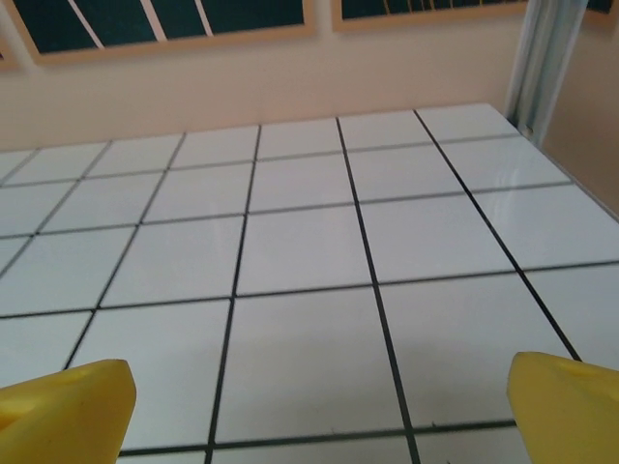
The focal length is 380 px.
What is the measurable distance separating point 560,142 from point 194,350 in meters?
0.457

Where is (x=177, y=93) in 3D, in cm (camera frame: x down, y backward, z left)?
(-17.7, -47.2, 16.4)

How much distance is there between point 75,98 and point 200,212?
0.268 m

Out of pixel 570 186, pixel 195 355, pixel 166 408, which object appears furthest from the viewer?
pixel 570 186

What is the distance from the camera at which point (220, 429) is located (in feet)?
0.647

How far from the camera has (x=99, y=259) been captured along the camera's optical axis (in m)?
0.314

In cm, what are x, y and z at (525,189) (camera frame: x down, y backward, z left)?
(-4.1, -33.5, -19.1)

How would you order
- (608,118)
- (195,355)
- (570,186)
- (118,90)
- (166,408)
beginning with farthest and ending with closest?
(118,90)
(608,118)
(570,186)
(195,355)
(166,408)

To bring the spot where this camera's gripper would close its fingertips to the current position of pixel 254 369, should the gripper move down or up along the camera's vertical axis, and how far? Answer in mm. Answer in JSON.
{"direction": "down", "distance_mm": 44}

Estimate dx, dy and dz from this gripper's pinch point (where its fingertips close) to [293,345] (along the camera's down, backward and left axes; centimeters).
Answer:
(3.2, -14.0, 1.2)

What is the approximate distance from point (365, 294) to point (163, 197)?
0.766 ft

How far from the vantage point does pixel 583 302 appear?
0.238 metres

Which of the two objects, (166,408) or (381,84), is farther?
(381,84)

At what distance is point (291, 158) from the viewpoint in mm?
420

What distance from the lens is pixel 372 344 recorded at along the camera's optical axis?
0.228 m

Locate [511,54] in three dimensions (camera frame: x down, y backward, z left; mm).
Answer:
(-219, -457, -244)

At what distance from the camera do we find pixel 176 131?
50.2 centimetres

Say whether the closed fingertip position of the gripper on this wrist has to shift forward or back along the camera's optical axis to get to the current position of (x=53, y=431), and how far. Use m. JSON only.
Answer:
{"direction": "back", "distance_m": 0.026}

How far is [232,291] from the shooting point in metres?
0.273

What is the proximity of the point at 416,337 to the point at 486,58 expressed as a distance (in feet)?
1.281

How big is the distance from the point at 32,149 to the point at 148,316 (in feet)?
1.308

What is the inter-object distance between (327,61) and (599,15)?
0.908 feet

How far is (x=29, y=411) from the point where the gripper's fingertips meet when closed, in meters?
0.058

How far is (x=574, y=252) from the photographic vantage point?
271 millimetres

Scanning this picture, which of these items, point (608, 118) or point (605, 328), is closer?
point (605, 328)

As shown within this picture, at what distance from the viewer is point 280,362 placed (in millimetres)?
225

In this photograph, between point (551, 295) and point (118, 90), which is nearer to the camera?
point (551, 295)
